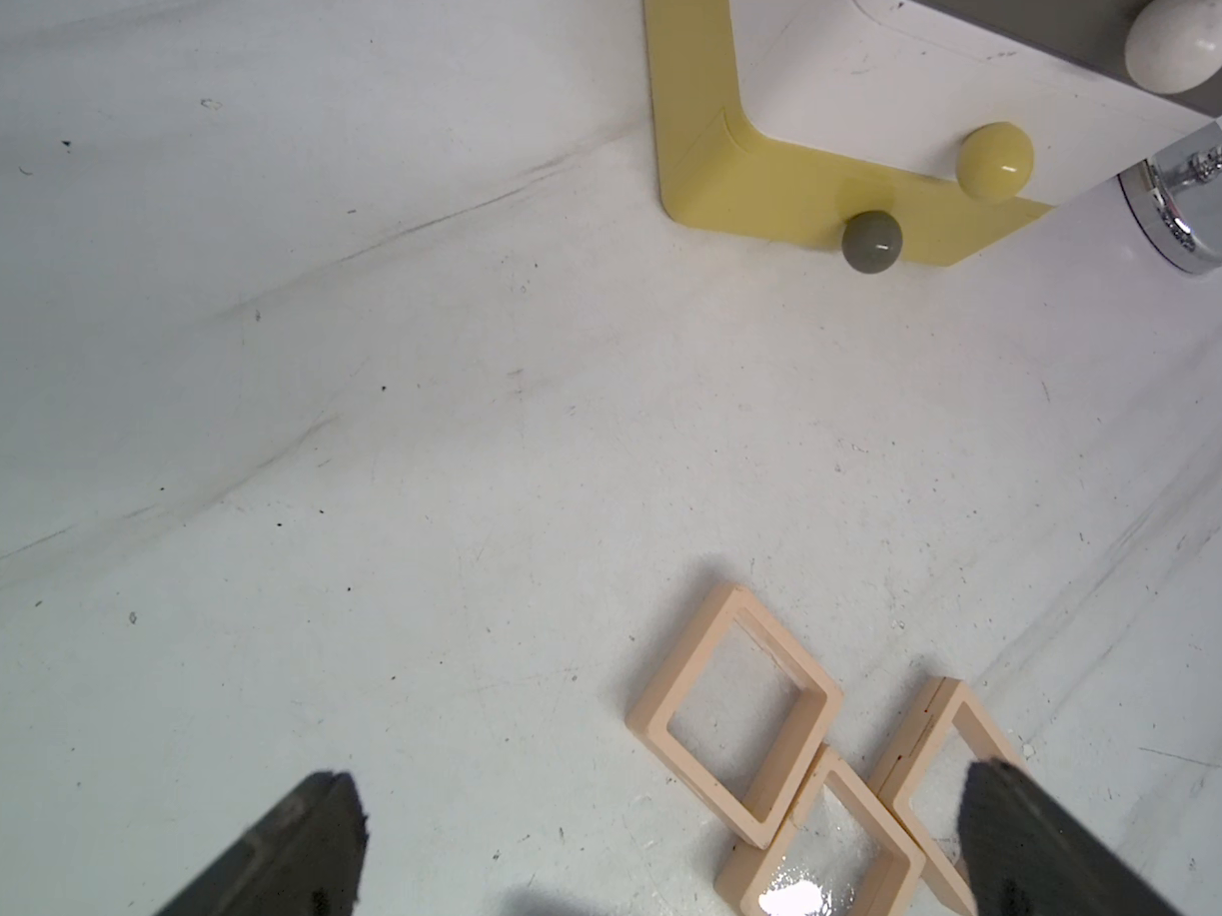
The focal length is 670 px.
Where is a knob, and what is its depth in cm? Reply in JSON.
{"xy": [1185, 29], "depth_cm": 20.7}
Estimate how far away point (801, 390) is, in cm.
34.0
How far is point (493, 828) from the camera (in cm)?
23.7
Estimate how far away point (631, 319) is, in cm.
30.5
